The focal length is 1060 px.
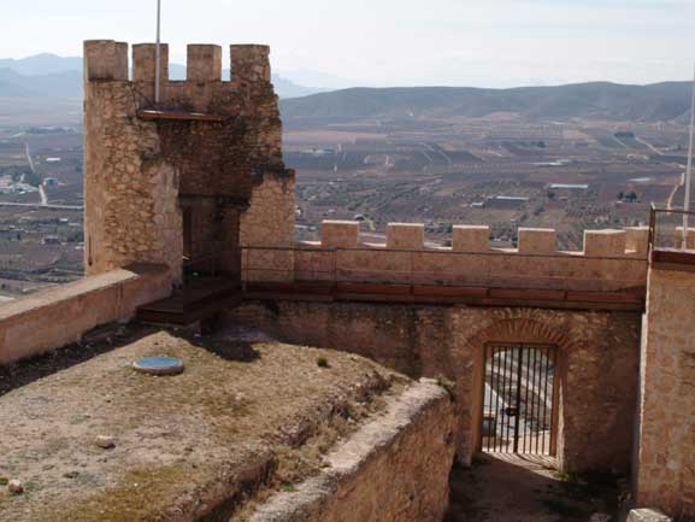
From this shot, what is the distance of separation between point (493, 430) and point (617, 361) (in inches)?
146

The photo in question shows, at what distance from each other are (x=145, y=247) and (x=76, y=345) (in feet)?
7.20

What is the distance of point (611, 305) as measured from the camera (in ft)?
45.2

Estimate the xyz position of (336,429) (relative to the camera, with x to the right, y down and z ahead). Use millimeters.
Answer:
(-105, 1629, 10260)

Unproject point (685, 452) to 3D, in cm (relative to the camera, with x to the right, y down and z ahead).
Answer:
(384, 217, 1200)

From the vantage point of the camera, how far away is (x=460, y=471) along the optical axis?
13.9m

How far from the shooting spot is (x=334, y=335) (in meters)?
14.2

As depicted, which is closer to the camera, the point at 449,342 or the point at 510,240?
the point at 449,342

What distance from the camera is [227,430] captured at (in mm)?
9407

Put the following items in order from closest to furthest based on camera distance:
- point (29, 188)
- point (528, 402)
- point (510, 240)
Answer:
point (528, 402), point (510, 240), point (29, 188)

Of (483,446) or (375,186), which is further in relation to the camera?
(375,186)

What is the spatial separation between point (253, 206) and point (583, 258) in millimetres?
4493

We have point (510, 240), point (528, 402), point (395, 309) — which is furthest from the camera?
point (510, 240)

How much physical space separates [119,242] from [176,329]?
164 cm

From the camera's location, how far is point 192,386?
10.4 m

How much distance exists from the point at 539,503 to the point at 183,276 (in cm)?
563

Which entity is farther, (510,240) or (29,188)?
(29,188)

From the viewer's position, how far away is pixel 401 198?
66771mm

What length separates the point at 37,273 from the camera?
146 feet

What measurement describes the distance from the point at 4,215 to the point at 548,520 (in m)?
54.2

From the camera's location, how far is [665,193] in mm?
63143

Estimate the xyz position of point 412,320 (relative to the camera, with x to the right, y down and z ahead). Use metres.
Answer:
(0.86, 0.78, 14.08)

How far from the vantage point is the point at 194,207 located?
1538 centimetres
